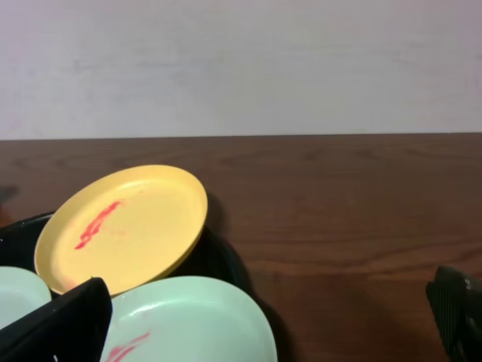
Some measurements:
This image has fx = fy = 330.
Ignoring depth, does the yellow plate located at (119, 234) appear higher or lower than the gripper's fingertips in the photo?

higher

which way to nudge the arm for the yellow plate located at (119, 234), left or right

left

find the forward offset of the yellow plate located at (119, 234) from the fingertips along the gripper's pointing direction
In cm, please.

approximately 22.3 cm

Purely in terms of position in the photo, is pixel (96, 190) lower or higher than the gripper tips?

higher

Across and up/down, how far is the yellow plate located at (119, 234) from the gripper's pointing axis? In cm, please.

15.5 cm left, 12.9 cm down

